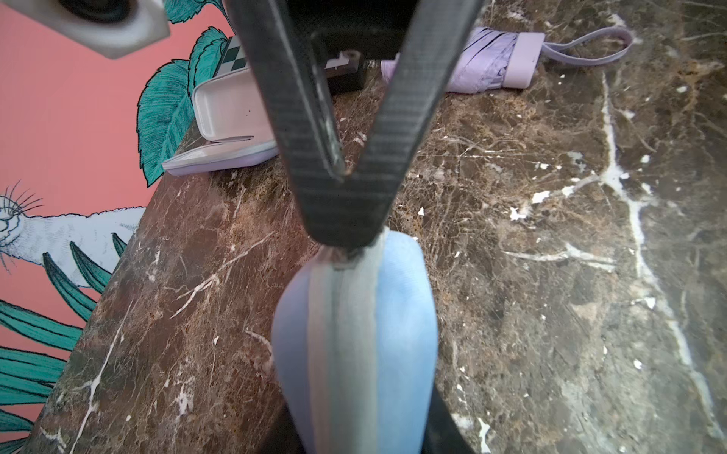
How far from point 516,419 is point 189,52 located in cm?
70.3

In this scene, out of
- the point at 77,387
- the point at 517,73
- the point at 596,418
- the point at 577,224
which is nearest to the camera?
the point at 596,418

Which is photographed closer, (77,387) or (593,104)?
(593,104)

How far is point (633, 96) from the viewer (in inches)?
8.67

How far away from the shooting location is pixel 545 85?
0.828 ft

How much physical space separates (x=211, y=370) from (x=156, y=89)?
1.531 feet

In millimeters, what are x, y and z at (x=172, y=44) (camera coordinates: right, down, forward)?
(-344, -308, 475)

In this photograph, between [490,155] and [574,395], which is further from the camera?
[490,155]

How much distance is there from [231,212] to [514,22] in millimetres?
412

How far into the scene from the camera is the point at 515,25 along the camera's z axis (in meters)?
0.289

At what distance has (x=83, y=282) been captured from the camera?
15.92 inches

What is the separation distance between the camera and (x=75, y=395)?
0.339 metres

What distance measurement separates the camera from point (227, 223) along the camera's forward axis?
0.348m

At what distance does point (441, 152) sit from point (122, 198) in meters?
0.520

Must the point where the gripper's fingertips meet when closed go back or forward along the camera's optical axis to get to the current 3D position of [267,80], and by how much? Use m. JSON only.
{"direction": "back", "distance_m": 0.044}

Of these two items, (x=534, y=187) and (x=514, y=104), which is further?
(x=514, y=104)

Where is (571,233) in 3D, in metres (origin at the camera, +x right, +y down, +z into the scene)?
(0.171, 0.010, 0.202)

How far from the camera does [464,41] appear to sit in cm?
4.6

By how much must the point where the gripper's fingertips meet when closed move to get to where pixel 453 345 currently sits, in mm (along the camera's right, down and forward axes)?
(77, 44, 110)

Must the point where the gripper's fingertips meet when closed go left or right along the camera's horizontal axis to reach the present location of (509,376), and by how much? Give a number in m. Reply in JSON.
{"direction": "right", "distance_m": 0.111}

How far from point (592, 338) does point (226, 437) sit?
12.60 inches

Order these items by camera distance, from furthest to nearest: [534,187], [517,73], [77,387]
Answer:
1. [77,387]
2. [517,73]
3. [534,187]

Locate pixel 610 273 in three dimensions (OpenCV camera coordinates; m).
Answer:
(0.185, 0.036, 0.186)

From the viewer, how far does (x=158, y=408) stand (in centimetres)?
28.5

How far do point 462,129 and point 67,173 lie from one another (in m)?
0.553

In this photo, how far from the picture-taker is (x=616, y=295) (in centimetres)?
18.0

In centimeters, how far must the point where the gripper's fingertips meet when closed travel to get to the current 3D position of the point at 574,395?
17.4
